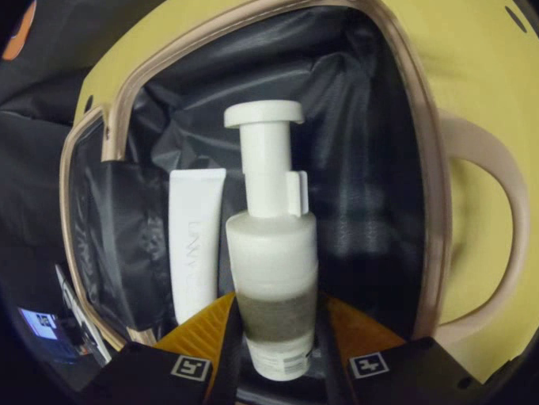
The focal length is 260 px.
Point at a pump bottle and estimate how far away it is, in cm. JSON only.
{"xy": [270, 241], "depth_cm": 9.3}
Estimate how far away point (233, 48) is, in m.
0.161
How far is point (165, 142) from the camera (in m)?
0.231
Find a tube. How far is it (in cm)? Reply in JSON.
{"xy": [195, 241], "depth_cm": 20.7}
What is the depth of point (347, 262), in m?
0.161
